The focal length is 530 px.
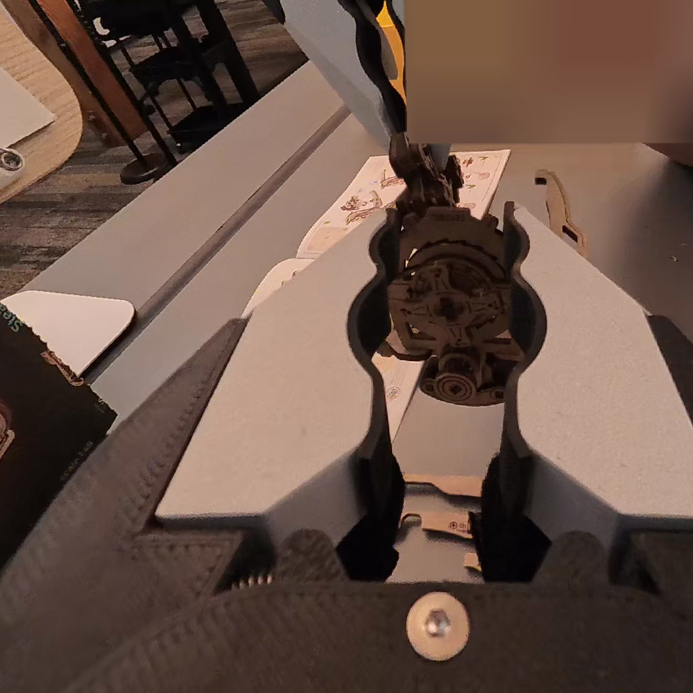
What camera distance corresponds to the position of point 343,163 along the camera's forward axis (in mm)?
511

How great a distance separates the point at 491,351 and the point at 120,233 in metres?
0.488

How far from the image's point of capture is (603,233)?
320mm

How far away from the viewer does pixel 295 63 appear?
3.102 metres

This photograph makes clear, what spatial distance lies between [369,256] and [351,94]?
7.7 cm

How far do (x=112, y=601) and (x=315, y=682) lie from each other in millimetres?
26

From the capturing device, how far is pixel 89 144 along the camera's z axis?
3.128 m

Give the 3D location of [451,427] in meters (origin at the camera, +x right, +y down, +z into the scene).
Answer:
(0.056, 0.039, 0.273)

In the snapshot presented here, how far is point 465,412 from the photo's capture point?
0.276m

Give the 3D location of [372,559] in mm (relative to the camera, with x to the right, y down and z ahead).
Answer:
(15, 87, 245)

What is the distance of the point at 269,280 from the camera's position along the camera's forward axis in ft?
1.306

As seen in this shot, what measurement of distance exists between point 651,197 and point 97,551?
1.224 ft

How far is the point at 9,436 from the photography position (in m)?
0.312

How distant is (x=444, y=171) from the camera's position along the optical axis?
16.4cm

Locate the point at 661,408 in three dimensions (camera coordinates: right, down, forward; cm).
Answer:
(4.6, 0.9, 7.1)

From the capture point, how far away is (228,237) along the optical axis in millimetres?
487
